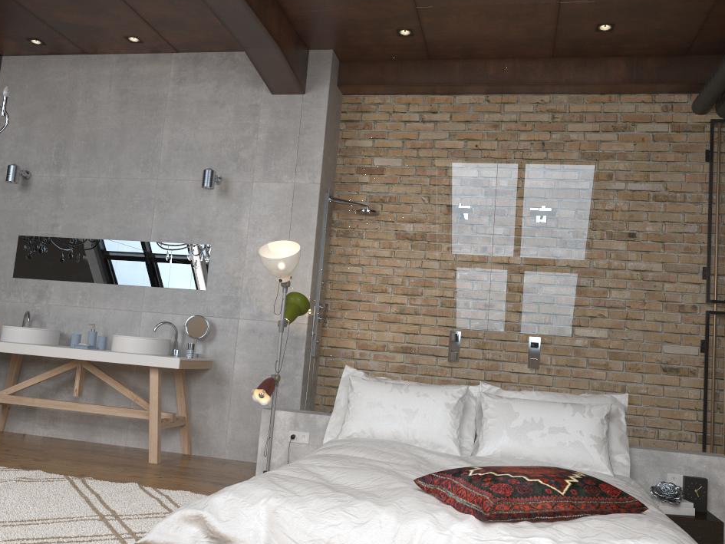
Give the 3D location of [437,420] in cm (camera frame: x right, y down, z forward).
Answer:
(42, 83, 380)

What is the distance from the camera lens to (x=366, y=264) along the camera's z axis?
4645mm

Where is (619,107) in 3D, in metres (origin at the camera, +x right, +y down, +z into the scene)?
(1.67, -1.07, 4.43)

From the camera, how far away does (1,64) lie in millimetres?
6298

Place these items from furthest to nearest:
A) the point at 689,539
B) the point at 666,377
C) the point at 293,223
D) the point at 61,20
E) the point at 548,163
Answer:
the point at 61,20
the point at 293,223
the point at 548,163
the point at 666,377
the point at 689,539

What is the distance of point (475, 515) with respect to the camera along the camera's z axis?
7.42 ft

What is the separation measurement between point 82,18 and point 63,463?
3.42 m

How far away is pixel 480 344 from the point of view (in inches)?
174

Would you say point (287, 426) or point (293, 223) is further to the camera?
point (293, 223)

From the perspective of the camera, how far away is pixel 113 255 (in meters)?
5.77

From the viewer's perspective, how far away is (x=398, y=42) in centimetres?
481

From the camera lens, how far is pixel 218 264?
219 inches

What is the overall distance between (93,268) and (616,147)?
4.24m

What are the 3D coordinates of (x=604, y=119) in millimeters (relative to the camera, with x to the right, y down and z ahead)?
(1572, -993, 4435)

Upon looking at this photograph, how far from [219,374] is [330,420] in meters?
1.61

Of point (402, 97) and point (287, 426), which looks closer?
point (287, 426)

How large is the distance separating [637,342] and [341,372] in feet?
6.22

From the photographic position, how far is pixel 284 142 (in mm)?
5587

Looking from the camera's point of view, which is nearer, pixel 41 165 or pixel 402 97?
pixel 402 97

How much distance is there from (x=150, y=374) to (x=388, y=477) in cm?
281

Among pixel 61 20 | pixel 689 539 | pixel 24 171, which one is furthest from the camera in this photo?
pixel 24 171

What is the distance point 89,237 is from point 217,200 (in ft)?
3.95

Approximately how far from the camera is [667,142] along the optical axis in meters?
4.33
